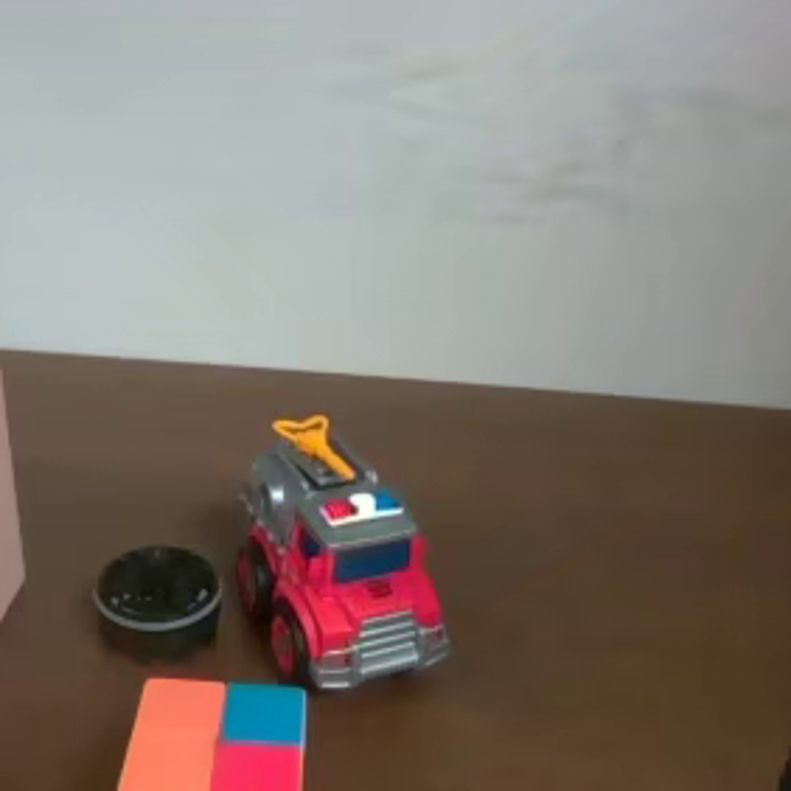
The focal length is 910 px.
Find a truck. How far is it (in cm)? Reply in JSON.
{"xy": [335, 579], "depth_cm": 34.2}
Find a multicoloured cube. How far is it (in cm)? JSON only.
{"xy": [217, 755], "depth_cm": 26.1}
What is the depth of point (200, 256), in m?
0.607
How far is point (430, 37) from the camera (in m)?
0.531
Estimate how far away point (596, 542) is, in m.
0.459
